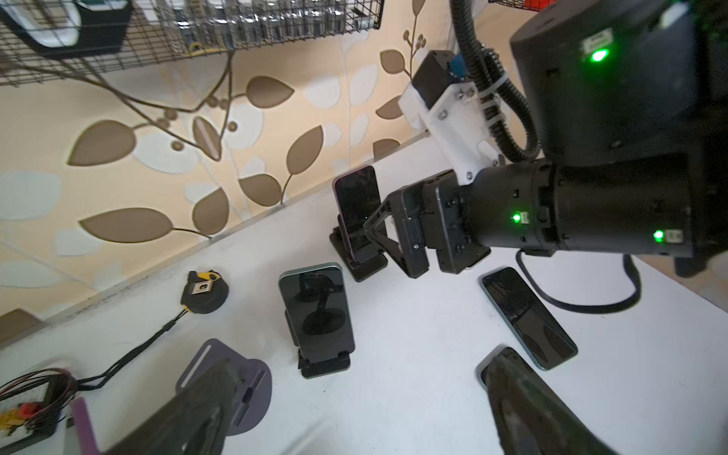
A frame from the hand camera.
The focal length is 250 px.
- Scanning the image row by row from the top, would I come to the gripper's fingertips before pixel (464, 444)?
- yes
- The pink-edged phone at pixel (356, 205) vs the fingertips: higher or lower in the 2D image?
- higher
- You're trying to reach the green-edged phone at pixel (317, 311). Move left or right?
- left
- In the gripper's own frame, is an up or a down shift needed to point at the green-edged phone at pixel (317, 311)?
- down
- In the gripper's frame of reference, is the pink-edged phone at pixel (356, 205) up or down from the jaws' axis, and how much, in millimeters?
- down 61 mm
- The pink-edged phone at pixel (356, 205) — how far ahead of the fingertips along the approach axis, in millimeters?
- 305 mm
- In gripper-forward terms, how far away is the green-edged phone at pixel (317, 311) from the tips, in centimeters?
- 16.9 cm
